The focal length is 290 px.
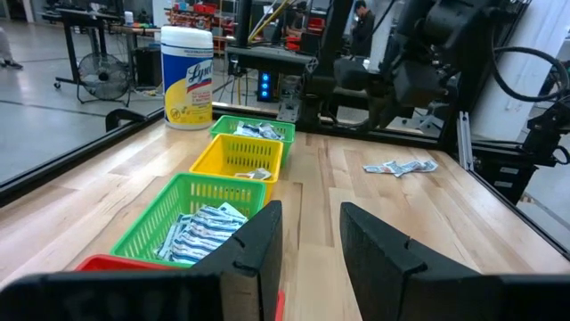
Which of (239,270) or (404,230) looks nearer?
(239,270)

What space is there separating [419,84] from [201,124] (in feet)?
1.628

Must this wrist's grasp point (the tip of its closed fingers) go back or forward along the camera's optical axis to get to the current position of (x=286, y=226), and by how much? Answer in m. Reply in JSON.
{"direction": "forward", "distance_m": 0.289}

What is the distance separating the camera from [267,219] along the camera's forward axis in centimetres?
8.7

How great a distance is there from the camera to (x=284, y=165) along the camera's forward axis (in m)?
0.564

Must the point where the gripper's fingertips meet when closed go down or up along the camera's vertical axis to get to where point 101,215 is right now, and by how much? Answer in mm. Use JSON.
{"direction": "down", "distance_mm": 47}

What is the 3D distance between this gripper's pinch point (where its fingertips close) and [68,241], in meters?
0.342

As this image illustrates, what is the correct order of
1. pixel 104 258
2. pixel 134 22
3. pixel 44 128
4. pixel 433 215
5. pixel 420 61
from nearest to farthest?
1. pixel 104 258
2. pixel 420 61
3. pixel 433 215
4. pixel 44 128
5. pixel 134 22

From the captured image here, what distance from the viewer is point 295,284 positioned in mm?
310

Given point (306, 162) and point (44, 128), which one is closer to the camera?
point (306, 162)

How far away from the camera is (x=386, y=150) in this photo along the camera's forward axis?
27.29 inches

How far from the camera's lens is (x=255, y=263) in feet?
0.203

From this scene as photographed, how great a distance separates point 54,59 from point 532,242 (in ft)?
16.551

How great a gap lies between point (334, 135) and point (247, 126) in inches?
10.26

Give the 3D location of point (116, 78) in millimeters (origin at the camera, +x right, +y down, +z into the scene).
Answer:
(-1826, -910, 3047)

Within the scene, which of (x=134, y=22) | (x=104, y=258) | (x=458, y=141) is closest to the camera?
(x=104, y=258)

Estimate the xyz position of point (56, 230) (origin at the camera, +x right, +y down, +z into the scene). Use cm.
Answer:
(-27.1, 7.8, 33.4)

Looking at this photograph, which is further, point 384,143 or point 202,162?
point 384,143

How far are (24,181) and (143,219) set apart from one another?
23.9 cm

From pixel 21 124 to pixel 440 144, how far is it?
9.680 feet

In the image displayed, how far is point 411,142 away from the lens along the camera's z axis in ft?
2.430

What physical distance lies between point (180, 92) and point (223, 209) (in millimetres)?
381

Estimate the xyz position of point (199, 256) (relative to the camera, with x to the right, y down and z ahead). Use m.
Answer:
(-0.086, 0.091, 0.283)

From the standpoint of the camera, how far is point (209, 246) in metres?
0.296

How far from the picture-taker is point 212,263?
61 mm

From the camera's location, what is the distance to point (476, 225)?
0.456 metres

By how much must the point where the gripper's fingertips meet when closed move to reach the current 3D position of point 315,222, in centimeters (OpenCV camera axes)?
(3.0, 6.5, 30.4)
